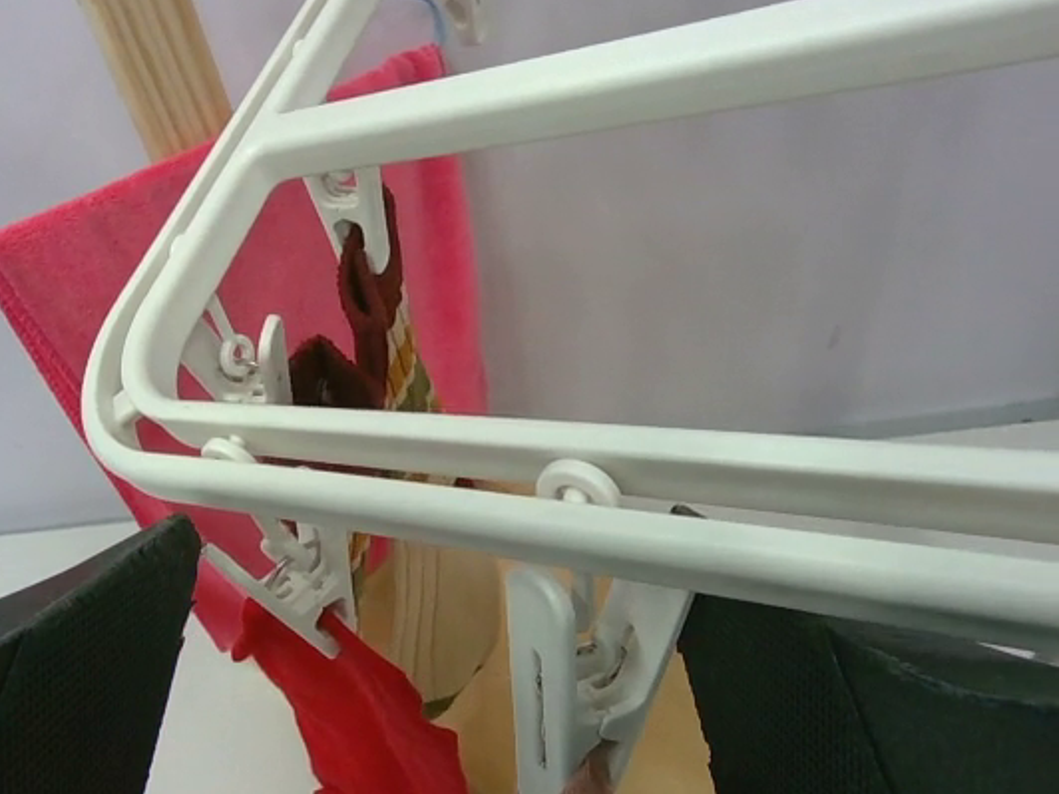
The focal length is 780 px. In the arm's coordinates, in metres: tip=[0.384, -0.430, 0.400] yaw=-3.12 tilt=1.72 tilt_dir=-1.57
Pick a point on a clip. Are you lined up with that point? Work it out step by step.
Clip: at (584, 697)
Where the gripper would land if lowered straight down: (424, 524)
Offset right in the image ≈ 0.025 m
Offset up in the image ≈ -0.031 m
Image right, in the arm's axes = (cos(yaw), sin(yaw)) = (cos(-3.12), sin(-3.12)) = (-1.000, -0.022)
Image up, in the arm's axes = (-sin(yaw), cos(yaw)) = (0.022, -1.000)
Move = offset right × image right + offset up × image up = 0.025 × (-1.000, -0.022) + (-0.031) × (0.022, -1.000) = (-0.026, 0.030) m
Goal = tip + move = (0.384, -0.430) + (-0.026, 0.030) = (0.358, -0.400) m
Length of the move = √((-0.026)² + 0.030²) = 0.040 m
Lined up (within 0.02 m)? 0.040 ≥ 0.02, so no
